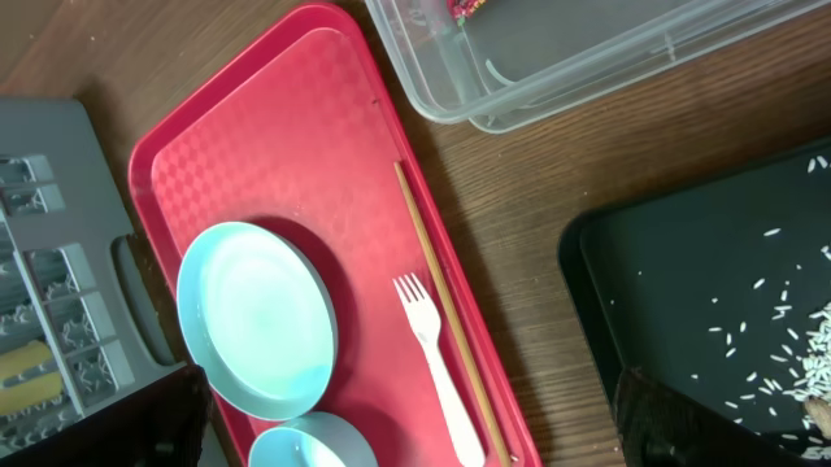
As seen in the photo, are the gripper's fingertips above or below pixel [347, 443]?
Above

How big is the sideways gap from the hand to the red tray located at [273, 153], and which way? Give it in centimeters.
11.9 cm to the left

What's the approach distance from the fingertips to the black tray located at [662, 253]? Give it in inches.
5.8 in

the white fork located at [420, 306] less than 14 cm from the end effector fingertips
No

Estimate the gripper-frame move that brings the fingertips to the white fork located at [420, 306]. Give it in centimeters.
0.5 cm to the right; 11.0 cm down; 19.2 cm forward

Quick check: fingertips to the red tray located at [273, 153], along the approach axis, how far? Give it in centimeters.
27.9 cm

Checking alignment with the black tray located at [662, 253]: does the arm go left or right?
Right

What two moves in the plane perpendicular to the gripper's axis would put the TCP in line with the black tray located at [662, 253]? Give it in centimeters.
14.7 cm to the right; 4.3 cm down

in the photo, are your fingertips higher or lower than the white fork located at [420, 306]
Lower

